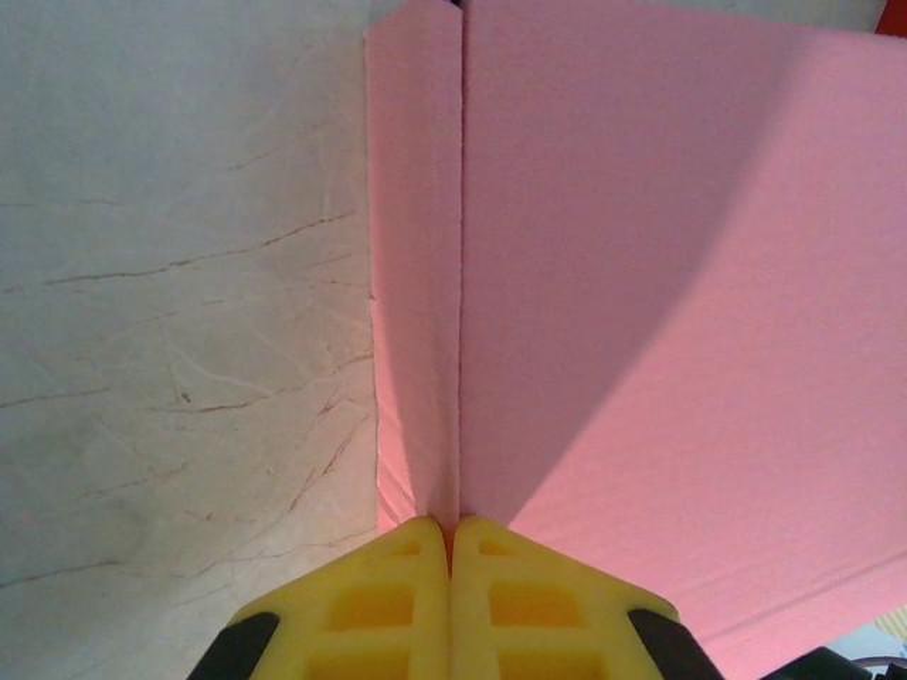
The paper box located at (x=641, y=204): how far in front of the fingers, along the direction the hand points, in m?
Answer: 0.017 m
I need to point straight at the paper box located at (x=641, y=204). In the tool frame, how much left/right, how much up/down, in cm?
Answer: right 2.9 cm / up 5.4 cm
